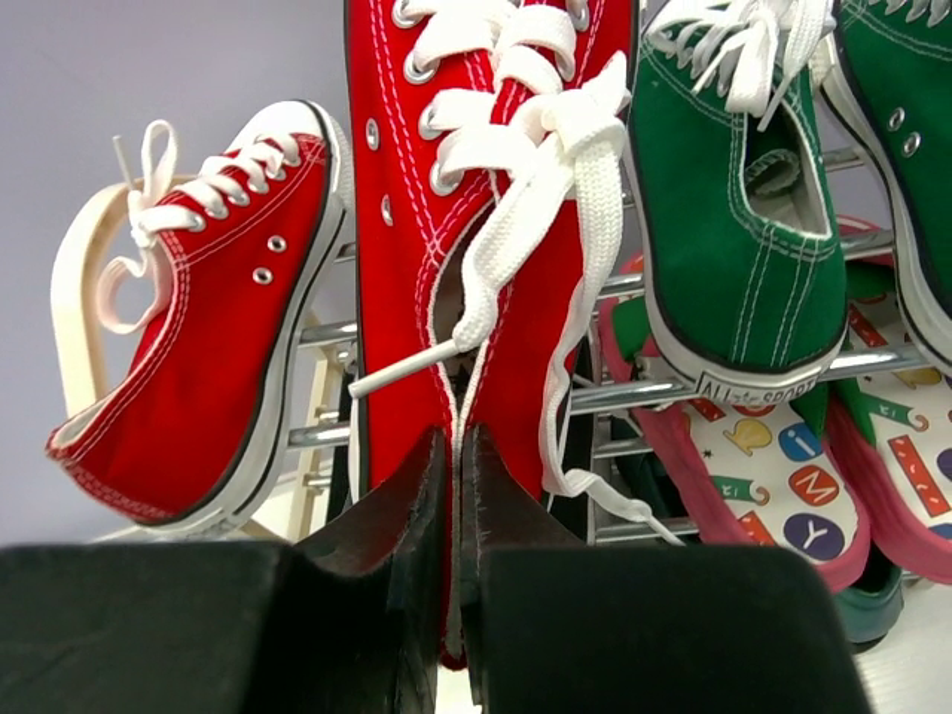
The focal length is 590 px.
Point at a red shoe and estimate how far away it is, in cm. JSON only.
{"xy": [180, 449], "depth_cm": 20.3}
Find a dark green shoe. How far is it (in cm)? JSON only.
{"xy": [887, 89], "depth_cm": 23.9}
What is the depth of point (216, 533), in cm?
22.4
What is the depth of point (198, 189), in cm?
24.1
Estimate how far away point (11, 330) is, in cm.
42.7
